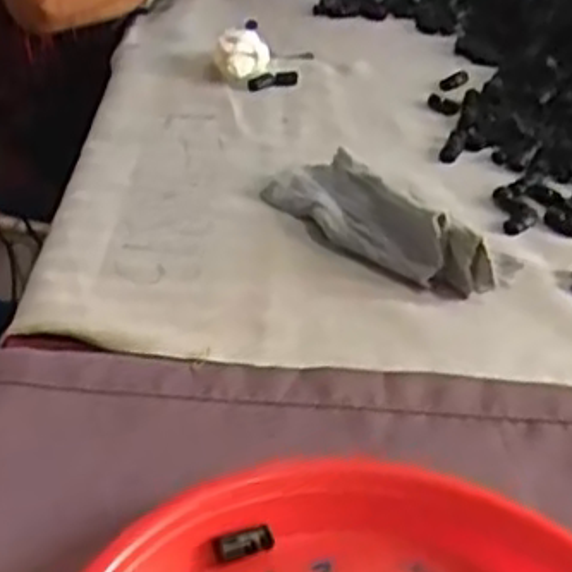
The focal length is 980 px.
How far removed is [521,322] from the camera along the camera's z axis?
0.600 metres

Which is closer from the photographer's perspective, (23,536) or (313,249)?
(23,536)

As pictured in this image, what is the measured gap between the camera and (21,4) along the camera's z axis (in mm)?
882

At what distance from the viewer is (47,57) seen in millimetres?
954

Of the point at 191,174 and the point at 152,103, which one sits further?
the point at 152,103

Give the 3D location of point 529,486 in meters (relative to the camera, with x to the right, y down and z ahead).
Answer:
(0.121, 0.101, 0.501)

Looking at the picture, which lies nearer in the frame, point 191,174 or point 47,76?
point 191,174

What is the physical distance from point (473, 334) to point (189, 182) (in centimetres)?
24.1

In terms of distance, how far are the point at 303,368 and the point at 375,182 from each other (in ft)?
0.567

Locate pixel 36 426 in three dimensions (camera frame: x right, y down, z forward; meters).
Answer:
(-0.132, 0.075, 0.510)

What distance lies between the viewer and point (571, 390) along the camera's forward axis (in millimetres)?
545

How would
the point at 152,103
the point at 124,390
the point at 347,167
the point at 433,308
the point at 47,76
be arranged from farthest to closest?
the point at 47,76
the point at 152,103
the point at 347,167
the point at 433,308
the point at 124,390

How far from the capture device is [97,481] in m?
0.486

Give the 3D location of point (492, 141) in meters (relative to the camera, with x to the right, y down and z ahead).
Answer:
(0.157, -0.111, 0.783)

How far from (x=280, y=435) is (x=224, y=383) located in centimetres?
4.8

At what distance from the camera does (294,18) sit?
102.1 centimetres

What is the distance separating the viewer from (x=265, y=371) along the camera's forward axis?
54.7 cm

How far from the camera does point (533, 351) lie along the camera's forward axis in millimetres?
576

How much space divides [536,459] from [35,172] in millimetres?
709

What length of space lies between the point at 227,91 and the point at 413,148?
173 mm

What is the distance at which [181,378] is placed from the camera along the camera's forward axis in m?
0.538

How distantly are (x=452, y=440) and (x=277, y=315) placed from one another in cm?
13.3

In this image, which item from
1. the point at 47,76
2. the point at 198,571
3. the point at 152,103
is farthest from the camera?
the point at 47,76
